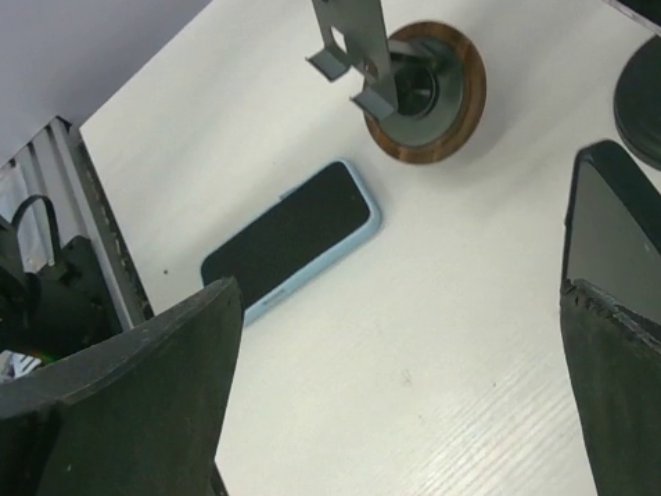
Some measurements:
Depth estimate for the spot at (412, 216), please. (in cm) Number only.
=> 41.9
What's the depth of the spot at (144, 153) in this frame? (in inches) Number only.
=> 24.4
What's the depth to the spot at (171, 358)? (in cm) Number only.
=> 10.9
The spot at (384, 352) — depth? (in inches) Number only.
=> 15.3
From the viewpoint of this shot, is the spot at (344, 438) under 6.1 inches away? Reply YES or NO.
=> NO
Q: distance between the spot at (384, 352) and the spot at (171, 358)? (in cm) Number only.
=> 29.1
